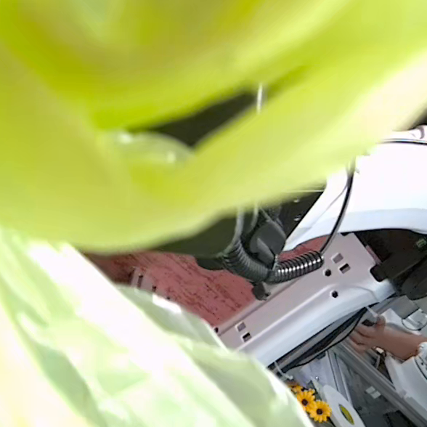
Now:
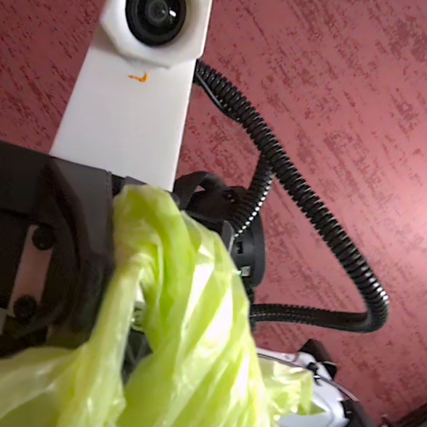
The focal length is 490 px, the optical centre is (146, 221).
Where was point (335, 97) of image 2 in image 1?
out of view
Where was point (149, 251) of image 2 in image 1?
moved
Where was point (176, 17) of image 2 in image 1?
moved
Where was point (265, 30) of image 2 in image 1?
out of view
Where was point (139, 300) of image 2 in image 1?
moved
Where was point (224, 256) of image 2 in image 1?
moved
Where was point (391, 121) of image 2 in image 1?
out of view
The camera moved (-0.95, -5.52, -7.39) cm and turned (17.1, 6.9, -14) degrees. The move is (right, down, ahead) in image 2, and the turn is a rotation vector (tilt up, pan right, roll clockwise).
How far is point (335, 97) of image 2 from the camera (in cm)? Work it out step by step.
Match in image 1: out of view, so can't triangulate
Depth by eye ~ 73.0 cm
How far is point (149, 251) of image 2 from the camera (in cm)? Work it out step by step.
Match in image 1: it moved, so can't triangulate
Depth by eye ~ 10.5 cm
